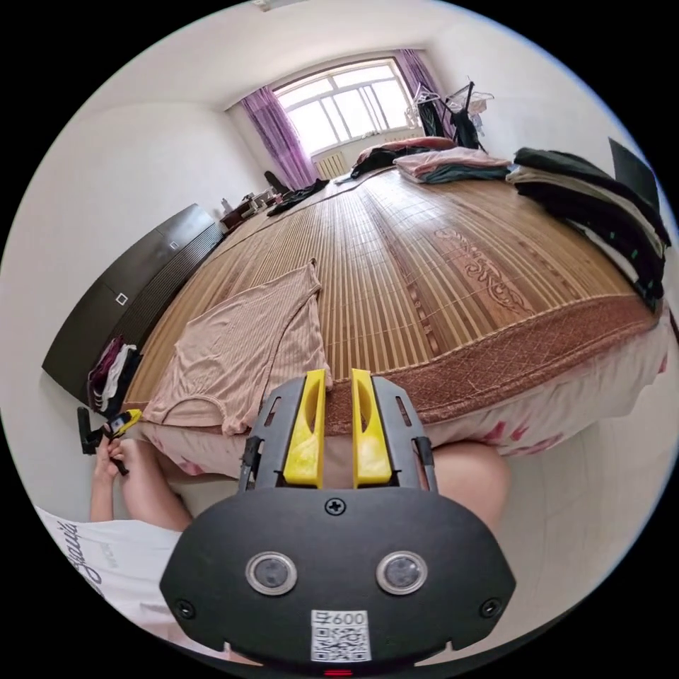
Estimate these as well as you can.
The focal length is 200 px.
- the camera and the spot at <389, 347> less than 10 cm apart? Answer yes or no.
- No
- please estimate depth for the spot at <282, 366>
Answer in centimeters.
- Approx. 33.0 cm
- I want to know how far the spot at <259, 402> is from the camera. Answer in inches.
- Approx. 11.6 in
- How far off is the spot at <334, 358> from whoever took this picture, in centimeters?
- Approx. 29.5 cm
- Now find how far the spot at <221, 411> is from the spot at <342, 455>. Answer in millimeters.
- Approx. 246 mm
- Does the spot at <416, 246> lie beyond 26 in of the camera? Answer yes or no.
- No
